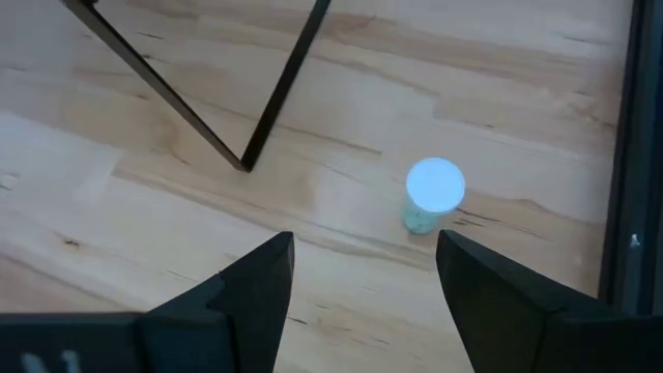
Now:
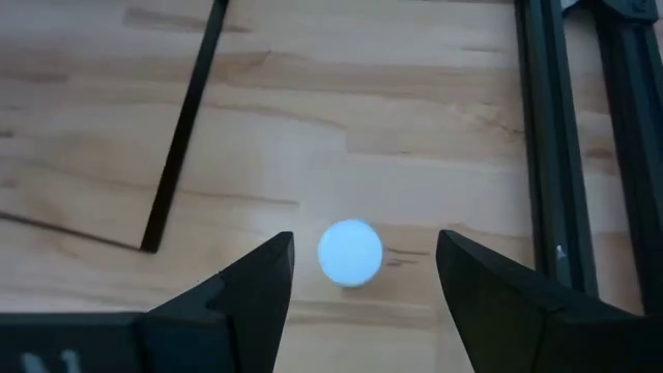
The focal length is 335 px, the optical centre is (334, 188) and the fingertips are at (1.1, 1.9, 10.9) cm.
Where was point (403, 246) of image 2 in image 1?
[472, 208]
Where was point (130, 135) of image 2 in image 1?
[242, 71]
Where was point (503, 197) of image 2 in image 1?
[581, 183]
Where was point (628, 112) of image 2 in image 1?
out of view
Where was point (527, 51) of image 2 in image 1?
[639, 48]
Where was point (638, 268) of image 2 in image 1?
out of view
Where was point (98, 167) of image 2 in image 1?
[212, 94]
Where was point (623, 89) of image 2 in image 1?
out of view
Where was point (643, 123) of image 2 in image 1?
out of view
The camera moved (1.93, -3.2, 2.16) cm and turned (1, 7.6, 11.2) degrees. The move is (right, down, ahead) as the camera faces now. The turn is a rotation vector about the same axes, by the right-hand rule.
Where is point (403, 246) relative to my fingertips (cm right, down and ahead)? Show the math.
Same point in image 1: (472, 208)
Lens distortion: small
Without the rotation = (472, 208) rotated by (-1, -7.6, -11.2) degrees = (424, 191)
Disparity in y = 191 - 246 = -55 px
Pixels from centre = 191 - 188 = 3 px
Depth = (focal length * move down - pixels from centre * move ahead) / disparity = (335 * (-3.2) - 3 * 2.16) / (-55) = (-1072 - 6.48) / (-55) = -1078.48 / (-55) = 19.6 cm
Right of the camera = (x - centre x) * depth / focal length = (403 - 334) * 19.6 / 335 = 4.0 cm
Down from the camera = (y - centre y) * depth / focal length = (246 - 188) * 19.6 / 335 = 3.4 cm
Offset = (right, down, depth) - fingertips = (4.0, 3.4, 19.6) - (1.1, 1.9, 10.9) = (2.9, 1.5, 8.7) cm
Between the fingers? no
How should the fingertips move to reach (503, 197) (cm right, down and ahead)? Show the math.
Same point in image 1: (581, 183)
Lens distortion: small
Without the rotation = (581, 183) rotated by (-1, -7.6, -11.2) degrees = (514, 149)
Disparity in y = 149 - 197 = -48 px
Pixels from centre = 149 - 188 = -39 px
Depth = (focal length * move down - pixels from centre * move ahead) / disparity = (335 * (-3.2) - (-39) * 2.16) / (-48) = (-1072 - (-84.24)) / (-48) = -987.76 / (-48) = 20.6 cm
Right of the camera = (x - centre x) * depth / focal length = (503 - 334) * 20.6 / 335 = 10.4 cm
Down from the camera = (y - centre y) * depth / focal length = (197 - 188) * 20.6 / 335 = 0.6 cm
Offset = (right, down, depth) - fingertips = (10.4, 0.6, 20.6) - (1.1, 1.9, 10.9) = (9.3, -1.3, 9.7) cm
Between the fingers? no
